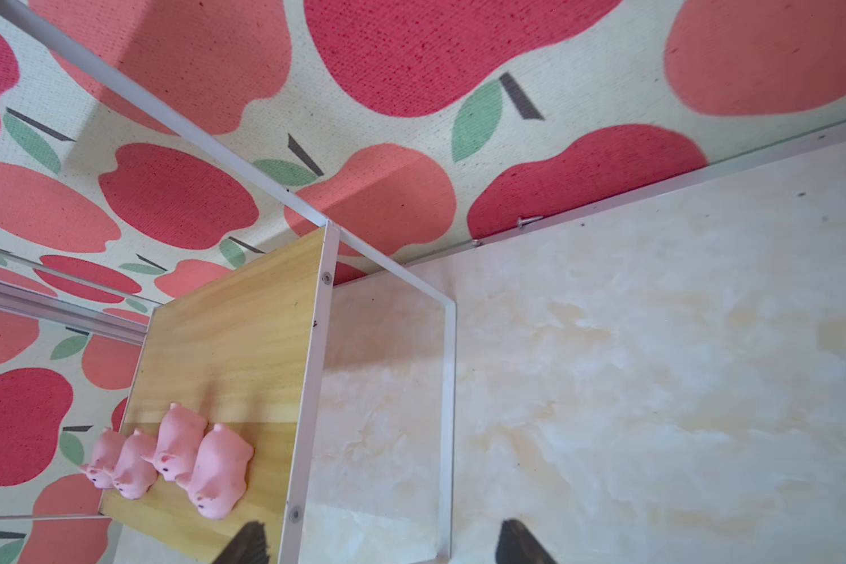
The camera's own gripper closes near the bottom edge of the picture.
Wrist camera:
The left-right offset of the pink pig at column 214, row 485 with respect to the end effector is 0.09 m left.
Looking down the gripper's axis, the fingertips are behind the pink pig at column 214, row 485 by 0.09 m.
